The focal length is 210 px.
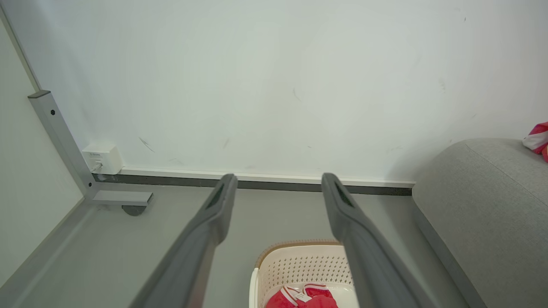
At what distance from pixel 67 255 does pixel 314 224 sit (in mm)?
713

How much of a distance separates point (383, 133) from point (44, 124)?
924 millimetres

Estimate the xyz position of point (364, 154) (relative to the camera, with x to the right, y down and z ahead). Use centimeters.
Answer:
(31.4, -3.0, 73.3)

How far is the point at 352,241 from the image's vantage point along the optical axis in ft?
0.237

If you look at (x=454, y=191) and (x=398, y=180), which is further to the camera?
(x=398, y=180)

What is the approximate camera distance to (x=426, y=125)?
669 mm

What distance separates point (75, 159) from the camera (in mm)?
542

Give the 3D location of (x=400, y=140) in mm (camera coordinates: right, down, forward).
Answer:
(428, -76, 702)

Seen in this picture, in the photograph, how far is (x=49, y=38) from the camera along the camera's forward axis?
0.504 m

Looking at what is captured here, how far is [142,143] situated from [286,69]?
0.523 meters

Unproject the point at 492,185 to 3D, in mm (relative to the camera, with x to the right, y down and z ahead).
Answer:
(482, 49, 442)

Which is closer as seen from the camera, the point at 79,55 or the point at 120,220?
the point at 79,55

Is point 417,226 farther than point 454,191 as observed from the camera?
Yes

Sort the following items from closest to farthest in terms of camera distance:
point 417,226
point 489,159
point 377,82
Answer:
1. point 489,159
2. point 377,82
3. point 417,226

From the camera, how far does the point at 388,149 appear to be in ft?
2.375

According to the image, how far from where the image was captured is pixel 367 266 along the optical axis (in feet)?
0.203

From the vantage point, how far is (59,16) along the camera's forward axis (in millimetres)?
478

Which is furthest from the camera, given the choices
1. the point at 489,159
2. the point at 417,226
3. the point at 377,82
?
the point at 417,226

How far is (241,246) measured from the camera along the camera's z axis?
0.608 metres

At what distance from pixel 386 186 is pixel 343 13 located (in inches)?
24.06

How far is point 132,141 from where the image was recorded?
2.243ft

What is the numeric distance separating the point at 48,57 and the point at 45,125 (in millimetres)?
222

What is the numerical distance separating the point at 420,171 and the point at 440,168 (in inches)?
8.84
